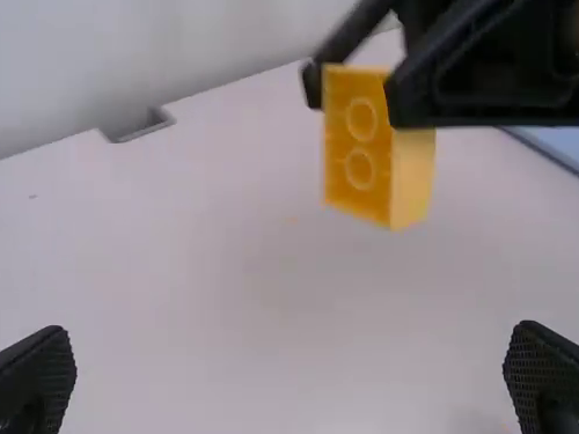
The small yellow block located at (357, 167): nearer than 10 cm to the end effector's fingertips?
yep
